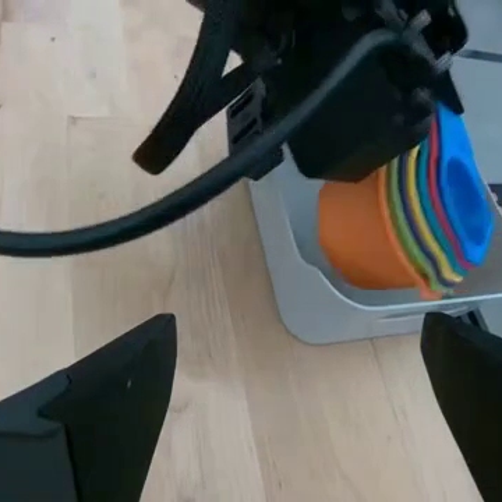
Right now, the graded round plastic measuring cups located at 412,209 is 13.8 centimeters from the gripper tips.
